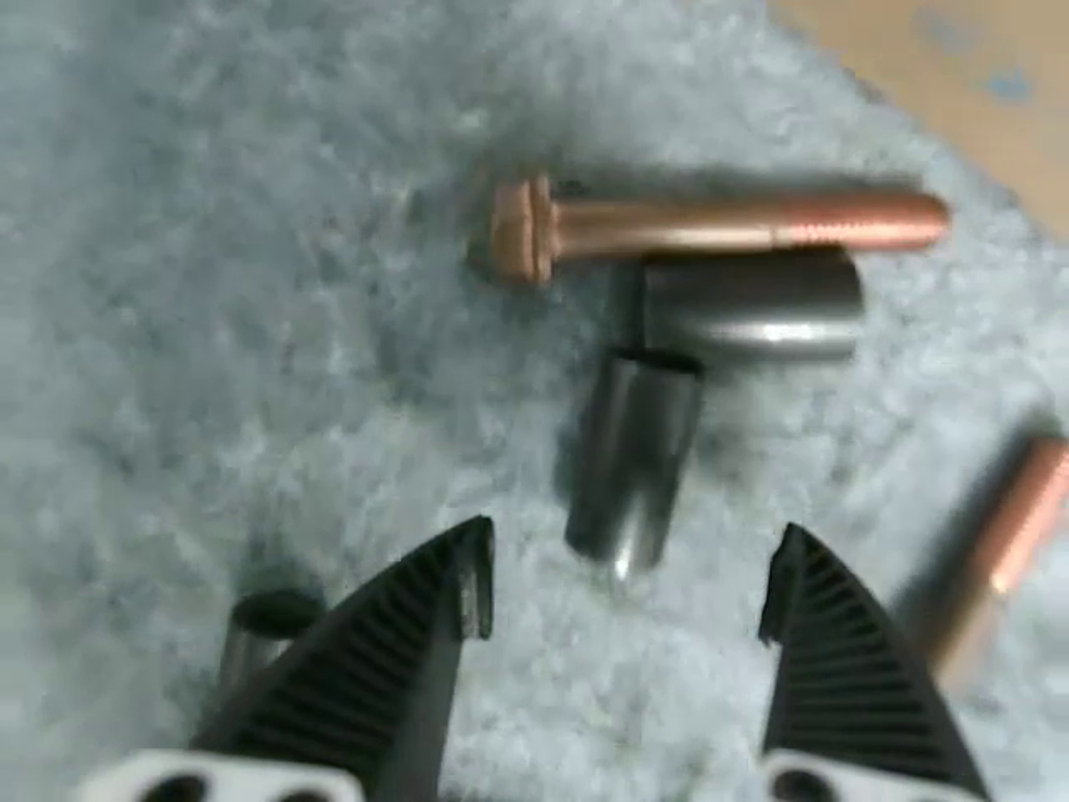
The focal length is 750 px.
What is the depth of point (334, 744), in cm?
7.9
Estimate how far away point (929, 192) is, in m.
0.127
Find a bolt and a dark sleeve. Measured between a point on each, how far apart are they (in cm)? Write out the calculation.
Bolt: at (719, 223), depth ≈ 12.3 cm
Dark sleeve: at (635, 453), depth ≈ 12.4 cm
Gap in the image plane ≈ 4.0 cm
Depth gap = 12.4 - 12.3 = 0.1 cm
Distance = √(gap in the image plane² + depth gap²) = √(4.0² + 0.1²) = 4.0 cm
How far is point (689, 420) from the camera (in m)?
0.125
